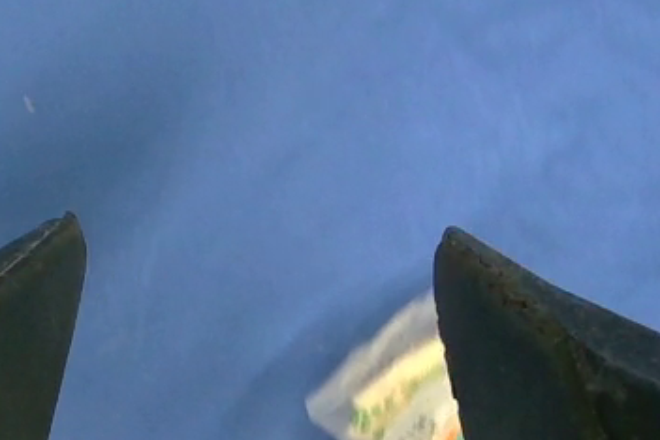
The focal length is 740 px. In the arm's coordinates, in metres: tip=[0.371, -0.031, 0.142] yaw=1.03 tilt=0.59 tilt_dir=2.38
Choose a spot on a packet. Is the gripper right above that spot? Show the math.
Packet: pixel (386, 405)
Spot straight below the gripper: (212, 103)
Error right in the picture ≈ 0.063 m
Error up in the picture ≈ -0.116 m
Picture right, in the arm's axes = (cos(yaw), sin(yaw)) = (cos(1.03), sin(1.03)) = (0.515, 0.857)
Picture up, in the arm's axes = (-sin(yaw), cos(yaw)) = (-0.857, 0.515)
Move = error right × picture right + error up × picture up = 0.063 × (0.515, 0.857) + (-0.116) × (-0.857, 0.515) = (0.132, -0.006) m
Target = tip + move = (0.371, -0.031) + (0.132, -0.006) = (0.503, -0.037) m
Distance to move = √(0.132² + (-0.006)²) = 0.132 m
Lined up (within 0.02 m)? 0.132 ≥ 0.02, so no
